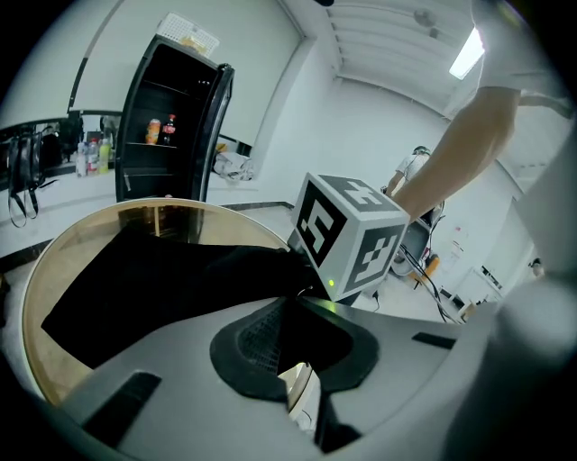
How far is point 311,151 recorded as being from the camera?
220.5 cm

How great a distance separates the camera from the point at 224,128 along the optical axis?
1.06m

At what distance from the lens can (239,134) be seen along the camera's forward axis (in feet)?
4.10

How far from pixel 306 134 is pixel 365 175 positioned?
3.859 ft

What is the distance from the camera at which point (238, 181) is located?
135.9cm

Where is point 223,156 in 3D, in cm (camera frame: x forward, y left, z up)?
(120.7, 69.7, 73.8)

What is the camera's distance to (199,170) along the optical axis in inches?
22.45

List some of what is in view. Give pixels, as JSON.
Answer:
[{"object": "white label", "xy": [302, 397]}, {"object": "black glass-door fridge", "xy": [172, 127]}, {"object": "black cloth", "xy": [163, 280]}]

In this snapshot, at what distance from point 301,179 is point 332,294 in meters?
2.50

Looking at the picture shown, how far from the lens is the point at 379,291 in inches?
45.39

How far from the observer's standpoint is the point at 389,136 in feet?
5.43

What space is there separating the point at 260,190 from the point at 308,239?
1789mm

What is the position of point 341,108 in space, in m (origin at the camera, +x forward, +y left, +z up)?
(1.805, -0.854, 2.065)

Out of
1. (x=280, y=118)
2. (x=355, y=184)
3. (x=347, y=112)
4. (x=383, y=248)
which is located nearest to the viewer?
(x=383, y=248)

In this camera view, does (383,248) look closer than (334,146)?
Yes

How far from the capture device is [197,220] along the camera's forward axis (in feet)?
1.37

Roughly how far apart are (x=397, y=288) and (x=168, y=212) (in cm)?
207.4

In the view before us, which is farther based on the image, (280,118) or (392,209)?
(280,118)
